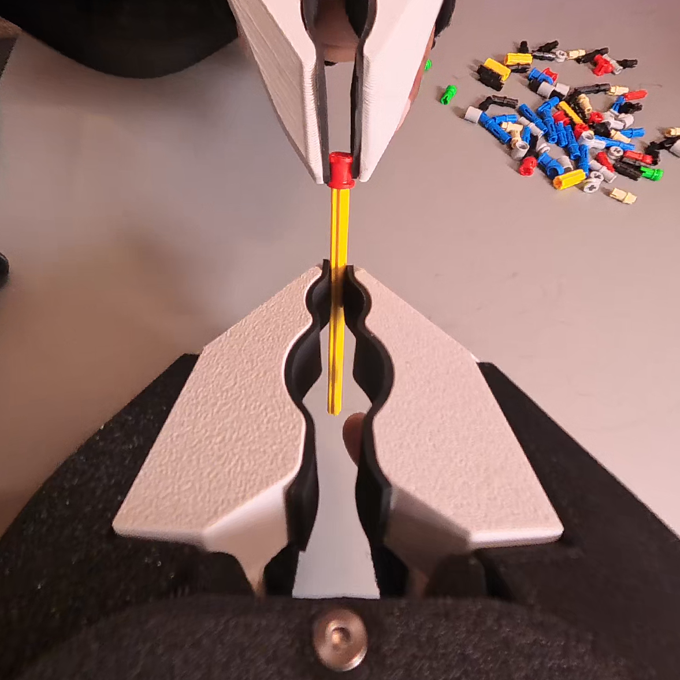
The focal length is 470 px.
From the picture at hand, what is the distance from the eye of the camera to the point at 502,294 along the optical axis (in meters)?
0.218

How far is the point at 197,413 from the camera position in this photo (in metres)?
0.083

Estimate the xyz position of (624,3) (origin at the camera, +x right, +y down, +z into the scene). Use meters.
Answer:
(0.218, -0.260, 0.341)

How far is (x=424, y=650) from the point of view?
5.1 cm

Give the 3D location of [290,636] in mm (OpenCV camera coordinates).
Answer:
(-5, 31, 52)

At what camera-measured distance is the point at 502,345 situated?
0.206 m

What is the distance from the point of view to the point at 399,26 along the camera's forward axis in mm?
106

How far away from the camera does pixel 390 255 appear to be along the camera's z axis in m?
0.222

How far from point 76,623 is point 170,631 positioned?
0.043 ft

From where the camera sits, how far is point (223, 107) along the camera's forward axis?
0.840 feet

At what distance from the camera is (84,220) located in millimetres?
216

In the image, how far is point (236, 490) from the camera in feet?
0.232

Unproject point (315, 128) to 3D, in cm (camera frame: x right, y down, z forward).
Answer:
(-0.6, -5.2, 11.0)
